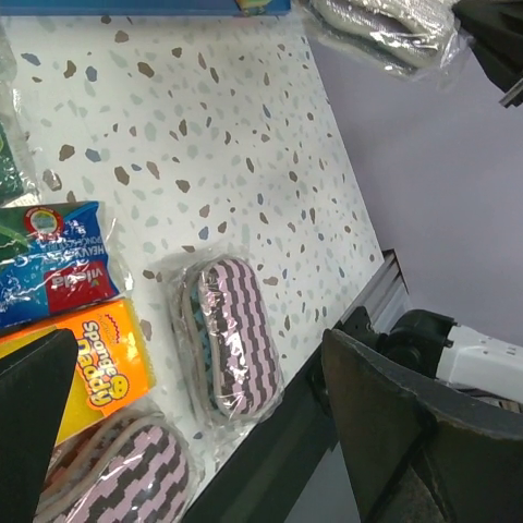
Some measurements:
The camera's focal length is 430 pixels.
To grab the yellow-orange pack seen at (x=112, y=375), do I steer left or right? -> left
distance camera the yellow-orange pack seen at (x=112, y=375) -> about 29 centimetres
